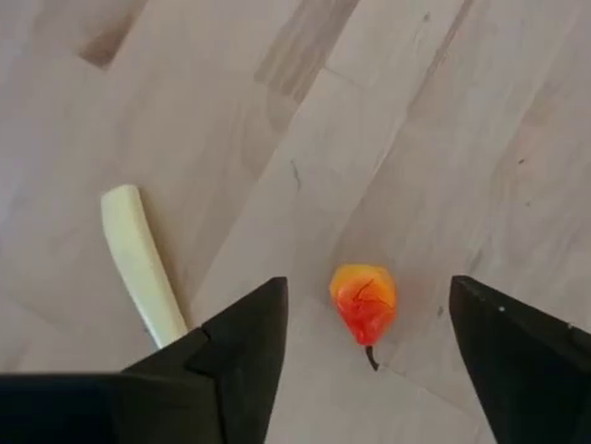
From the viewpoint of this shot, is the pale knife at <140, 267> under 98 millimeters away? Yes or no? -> No
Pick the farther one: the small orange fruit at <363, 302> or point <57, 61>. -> point <57, 61>
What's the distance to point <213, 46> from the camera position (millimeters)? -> 201
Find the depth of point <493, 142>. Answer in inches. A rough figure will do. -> 7
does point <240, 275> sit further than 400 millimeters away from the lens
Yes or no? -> No
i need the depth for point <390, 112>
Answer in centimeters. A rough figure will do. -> 19
